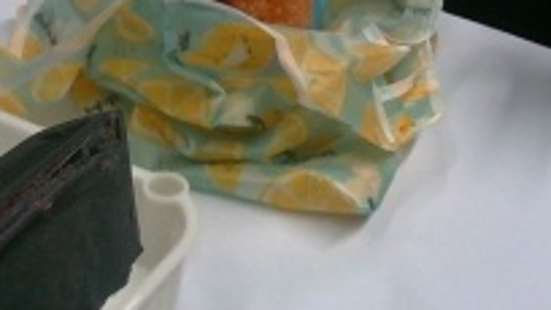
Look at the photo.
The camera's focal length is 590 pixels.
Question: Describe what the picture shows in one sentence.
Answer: A crumpled teal bag printed with yellow citrus slices lies on a white surface, with a white plastic container and a dark, worn-edged object at the lower left.

Question: Is the spot at (536, 230) more remote from the camera than the spot at (341, 60)?
Answer: Yes.

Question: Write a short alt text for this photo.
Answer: Crumpled citrus-print bag on a white surface

Question: depth from camera for the pouch @ (228, 87)
Answer: 26.8cm.

Question: how far away is the spot at (87, 39) from the camera in this shot
Answer: 26.2cm.

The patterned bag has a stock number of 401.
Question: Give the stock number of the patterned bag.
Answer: 401

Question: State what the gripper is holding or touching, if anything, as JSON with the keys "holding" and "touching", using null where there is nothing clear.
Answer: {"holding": null, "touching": null}

